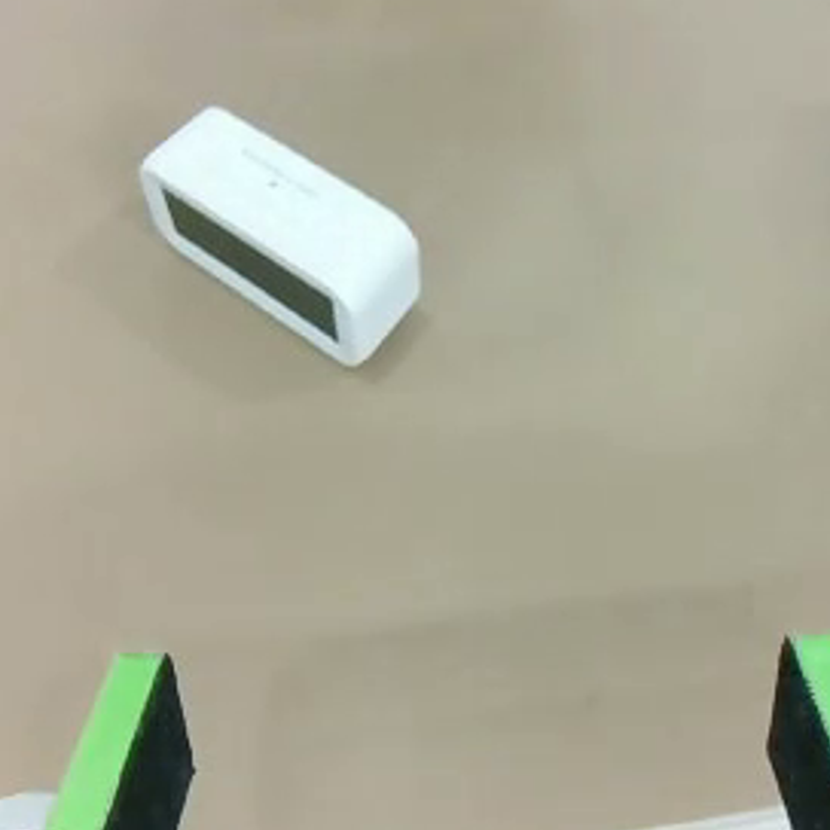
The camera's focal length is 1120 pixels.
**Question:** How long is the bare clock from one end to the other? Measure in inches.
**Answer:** In the real world, the longest dimension of the bare clock is about 5.5 in.

